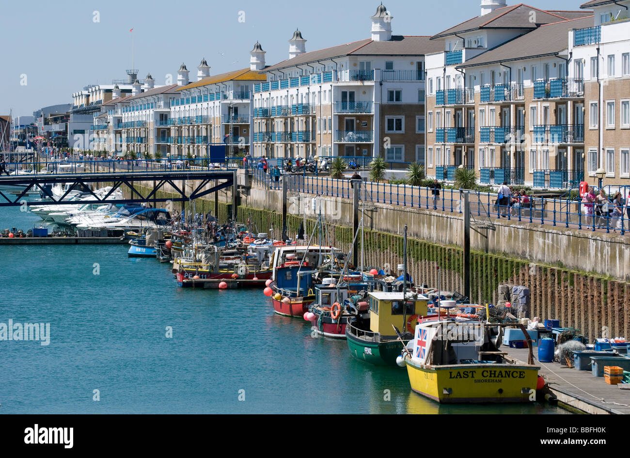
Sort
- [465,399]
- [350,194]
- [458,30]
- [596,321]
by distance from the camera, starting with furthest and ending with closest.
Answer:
[458,30] → [350,194] → [596,321] → [465,399]

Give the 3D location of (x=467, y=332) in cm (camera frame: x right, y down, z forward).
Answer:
(465, 314, 2938)

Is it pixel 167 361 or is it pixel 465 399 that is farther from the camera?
pixel 167 361

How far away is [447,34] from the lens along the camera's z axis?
76.9m

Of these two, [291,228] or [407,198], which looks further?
[291,228]

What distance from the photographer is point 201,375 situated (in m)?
34.5

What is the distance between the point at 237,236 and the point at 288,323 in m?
28.3

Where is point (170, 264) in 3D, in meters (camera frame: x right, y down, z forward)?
(-10.64, 2.58, 70.81)

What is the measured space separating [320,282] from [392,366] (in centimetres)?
1287

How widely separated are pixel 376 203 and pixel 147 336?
19471 mm

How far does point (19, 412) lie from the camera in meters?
30.0

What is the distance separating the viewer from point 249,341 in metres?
40.8

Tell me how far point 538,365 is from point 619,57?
26473mm

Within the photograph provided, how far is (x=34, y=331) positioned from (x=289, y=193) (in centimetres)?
3165

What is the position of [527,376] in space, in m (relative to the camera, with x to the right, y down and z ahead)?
(6.08, 4.23, 27.62)

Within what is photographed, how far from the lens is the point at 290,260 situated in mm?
51719

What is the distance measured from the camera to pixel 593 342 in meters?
33.1

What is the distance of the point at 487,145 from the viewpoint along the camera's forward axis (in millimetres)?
67625

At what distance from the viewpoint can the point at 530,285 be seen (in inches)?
1516

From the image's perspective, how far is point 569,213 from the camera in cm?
3722

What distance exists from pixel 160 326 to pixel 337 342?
9.64m
